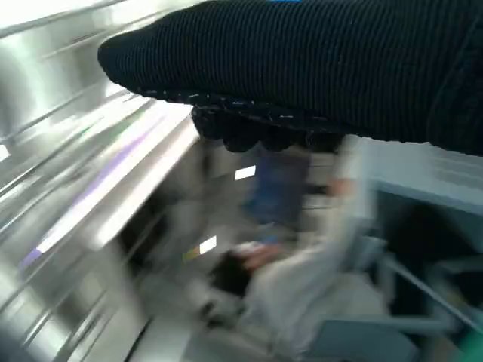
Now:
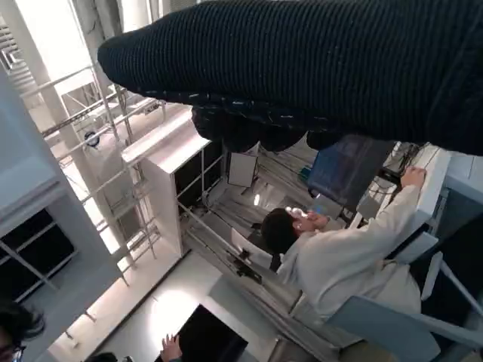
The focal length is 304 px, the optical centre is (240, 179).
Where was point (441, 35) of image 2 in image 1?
on the gripper
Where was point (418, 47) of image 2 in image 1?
on the gripper
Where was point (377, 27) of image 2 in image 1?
on the gripper
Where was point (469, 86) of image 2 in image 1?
on the gripper
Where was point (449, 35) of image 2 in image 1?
on the gripper
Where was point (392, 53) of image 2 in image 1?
on the gripper
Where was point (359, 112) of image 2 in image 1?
on the gripper
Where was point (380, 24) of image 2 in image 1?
on the gripper
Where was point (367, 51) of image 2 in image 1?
on the gripper
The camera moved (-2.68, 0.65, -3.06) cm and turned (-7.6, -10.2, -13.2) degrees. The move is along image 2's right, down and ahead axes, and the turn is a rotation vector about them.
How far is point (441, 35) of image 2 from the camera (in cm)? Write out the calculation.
Same point in image 1: it moves with the camera, so can't triangulate
Estimated depth: about 5.1 cm
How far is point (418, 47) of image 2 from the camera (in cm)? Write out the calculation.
Same point in image 1: it moves with the camera, so can't triangulate
Estimated depth: about 5.3 cm
